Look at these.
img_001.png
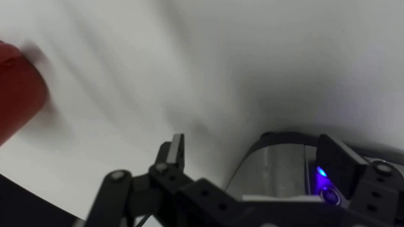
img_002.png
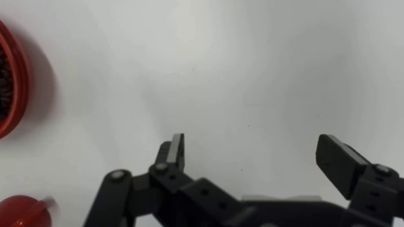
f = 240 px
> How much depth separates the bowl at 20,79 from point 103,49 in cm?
5.0
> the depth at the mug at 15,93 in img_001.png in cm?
20.1
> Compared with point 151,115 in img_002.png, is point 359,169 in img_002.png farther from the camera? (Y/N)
N.
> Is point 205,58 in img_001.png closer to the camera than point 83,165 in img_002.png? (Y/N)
Y.
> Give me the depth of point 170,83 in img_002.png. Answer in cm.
31.1
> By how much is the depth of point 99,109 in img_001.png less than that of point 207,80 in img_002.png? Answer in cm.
7.1
